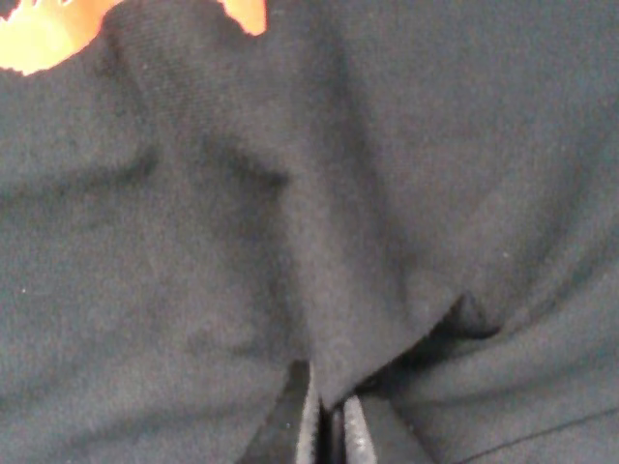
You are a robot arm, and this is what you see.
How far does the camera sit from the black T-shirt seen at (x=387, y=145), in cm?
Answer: ~14.0 centimeters
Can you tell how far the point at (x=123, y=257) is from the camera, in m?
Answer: ~0.139 meters
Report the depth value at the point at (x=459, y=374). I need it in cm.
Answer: ~13.1 centimeters
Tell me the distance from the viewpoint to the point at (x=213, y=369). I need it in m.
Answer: ~0.134 meters
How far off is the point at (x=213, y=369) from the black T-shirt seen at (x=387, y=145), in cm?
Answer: ~6.6 centimeters
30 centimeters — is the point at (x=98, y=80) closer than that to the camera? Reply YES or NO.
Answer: YES
